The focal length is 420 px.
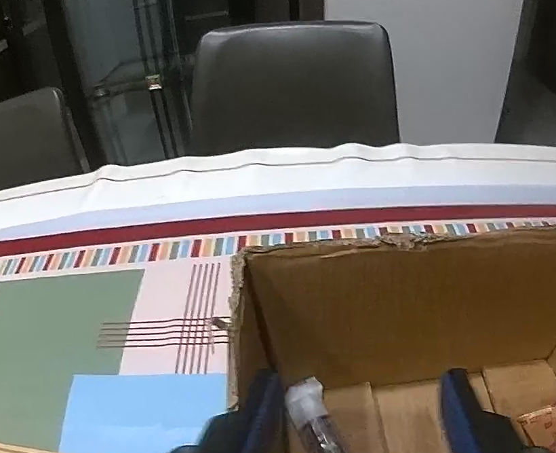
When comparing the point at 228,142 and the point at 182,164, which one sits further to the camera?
the point at 228,142

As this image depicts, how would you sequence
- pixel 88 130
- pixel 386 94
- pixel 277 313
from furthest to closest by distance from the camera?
pixel 88 130 > pixel 386 94 > pixel 277 313

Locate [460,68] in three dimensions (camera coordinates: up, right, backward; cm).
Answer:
(50.5, 53.9, -114.4)

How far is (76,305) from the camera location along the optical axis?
392 millimetres

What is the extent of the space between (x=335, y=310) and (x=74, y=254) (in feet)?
1.169

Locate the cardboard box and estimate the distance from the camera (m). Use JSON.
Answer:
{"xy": [432, 286], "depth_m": 0.217}

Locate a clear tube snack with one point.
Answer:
(327,445)

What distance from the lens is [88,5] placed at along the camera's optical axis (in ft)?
3.841

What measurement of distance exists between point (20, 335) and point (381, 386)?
1.189 ft

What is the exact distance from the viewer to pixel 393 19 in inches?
41.98

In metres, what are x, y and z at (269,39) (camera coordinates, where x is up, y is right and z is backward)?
(0.346, -0.028, -0.725)

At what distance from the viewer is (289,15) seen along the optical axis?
116.7cm

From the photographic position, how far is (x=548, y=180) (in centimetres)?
47.1

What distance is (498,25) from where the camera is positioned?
1.027m

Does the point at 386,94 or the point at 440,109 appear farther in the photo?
the point at 440,109

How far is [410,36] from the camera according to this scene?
1.096 m

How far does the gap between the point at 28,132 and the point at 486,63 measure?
122.8cm

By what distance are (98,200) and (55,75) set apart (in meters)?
1.198

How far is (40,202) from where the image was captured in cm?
55.4
